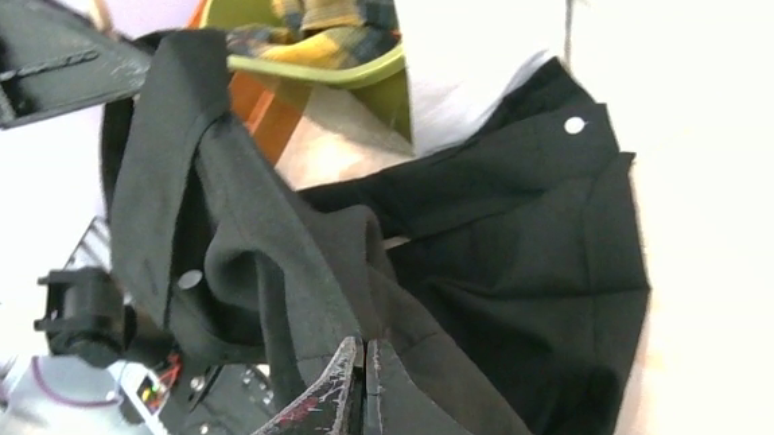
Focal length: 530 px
Is 30 centimeters more than the distance from the fingertips to the cloth @ column 333, row 3? no
